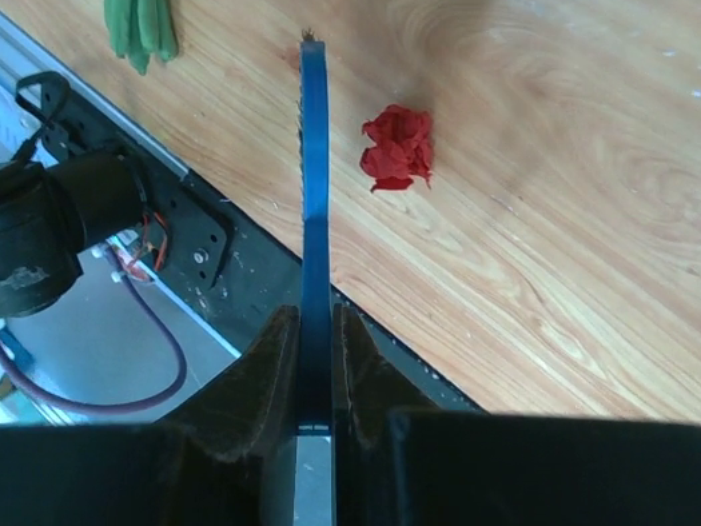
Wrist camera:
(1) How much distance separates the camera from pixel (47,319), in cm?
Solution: 64.2 centimeters
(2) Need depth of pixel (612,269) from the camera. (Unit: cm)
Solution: 26.6 centimeters
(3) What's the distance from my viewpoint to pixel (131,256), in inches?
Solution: 18.5 inches
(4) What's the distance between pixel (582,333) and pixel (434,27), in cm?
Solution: 16.3 centimeters
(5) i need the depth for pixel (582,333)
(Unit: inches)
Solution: 11.4 inches
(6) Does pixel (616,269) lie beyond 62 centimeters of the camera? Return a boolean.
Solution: false
